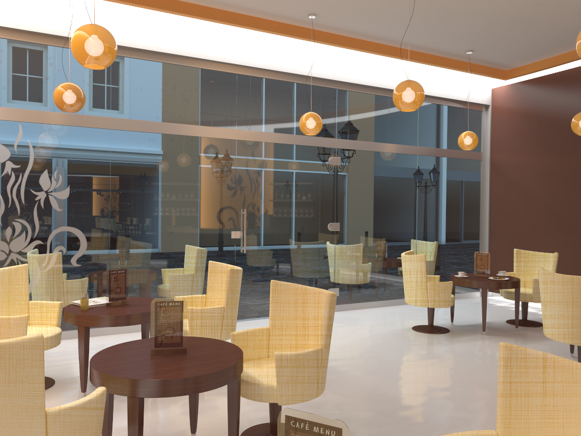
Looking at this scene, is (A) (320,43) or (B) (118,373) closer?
(B) (118,373)

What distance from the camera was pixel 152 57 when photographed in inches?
248

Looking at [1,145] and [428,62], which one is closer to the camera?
[1,145]

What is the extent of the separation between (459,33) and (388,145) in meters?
1.96

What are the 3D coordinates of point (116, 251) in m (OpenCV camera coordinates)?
(-2.13, 0.41, 6.15)

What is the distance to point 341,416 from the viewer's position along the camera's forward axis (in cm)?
377

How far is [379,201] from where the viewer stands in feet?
26.5

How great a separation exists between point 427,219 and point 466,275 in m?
1.86

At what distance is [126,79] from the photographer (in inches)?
243

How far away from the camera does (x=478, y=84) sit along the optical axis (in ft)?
29.5

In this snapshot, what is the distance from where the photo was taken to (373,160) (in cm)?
800

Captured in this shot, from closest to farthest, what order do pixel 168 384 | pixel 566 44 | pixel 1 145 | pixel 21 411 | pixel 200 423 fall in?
pixel 21 411 → pixel 168 384 → pixel 200 423 → pixel 1 145 → pixel 566 44

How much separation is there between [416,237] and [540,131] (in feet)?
8.75

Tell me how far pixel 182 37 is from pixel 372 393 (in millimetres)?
4817

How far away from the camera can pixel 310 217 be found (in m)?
7.46

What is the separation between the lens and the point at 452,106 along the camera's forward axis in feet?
28.9

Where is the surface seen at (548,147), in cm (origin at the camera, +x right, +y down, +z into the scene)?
(419, -115, 816)

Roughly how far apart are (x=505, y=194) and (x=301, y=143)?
13.1ft

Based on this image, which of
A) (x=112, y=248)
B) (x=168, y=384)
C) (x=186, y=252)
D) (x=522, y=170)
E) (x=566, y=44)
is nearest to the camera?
(x=168, y=384)

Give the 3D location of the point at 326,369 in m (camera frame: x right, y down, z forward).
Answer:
(0.24, 0.99, 3.29)

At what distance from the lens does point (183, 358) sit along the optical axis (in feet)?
9.50

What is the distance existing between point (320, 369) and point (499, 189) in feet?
22.9

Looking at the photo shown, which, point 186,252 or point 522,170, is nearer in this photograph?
point 186,252
